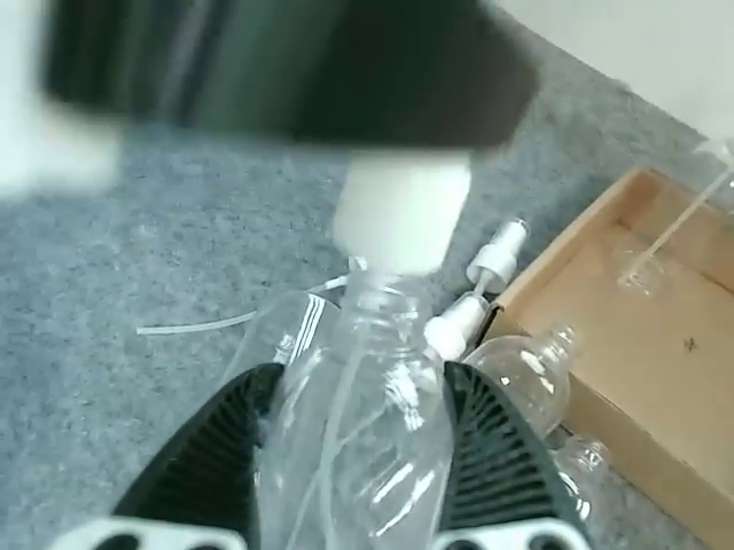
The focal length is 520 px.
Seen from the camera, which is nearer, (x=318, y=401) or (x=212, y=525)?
(x=212, y=525)

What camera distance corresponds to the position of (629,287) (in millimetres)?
297

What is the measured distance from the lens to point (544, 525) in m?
0.08

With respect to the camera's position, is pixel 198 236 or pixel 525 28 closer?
pixel 198 236

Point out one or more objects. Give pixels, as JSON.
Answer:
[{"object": "clear bottle", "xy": [357, 470]}]

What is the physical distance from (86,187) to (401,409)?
0.26 metres

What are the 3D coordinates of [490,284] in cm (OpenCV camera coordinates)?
(5.9, 0.5, 27.6)

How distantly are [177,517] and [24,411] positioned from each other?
180 millimetres

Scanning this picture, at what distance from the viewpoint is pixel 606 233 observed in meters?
0.32

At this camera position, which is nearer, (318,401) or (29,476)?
(318,401)

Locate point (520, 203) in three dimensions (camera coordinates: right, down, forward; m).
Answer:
(0.090, -0.046, 0.331)

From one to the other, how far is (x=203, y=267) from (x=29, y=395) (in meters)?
0.09

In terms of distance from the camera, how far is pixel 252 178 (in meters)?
0.31

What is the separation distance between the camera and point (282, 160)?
0.33 m

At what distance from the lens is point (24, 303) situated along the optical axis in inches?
9.58

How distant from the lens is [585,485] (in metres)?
0.22

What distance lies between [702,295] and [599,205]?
87mm

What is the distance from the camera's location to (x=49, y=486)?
19.8 cm
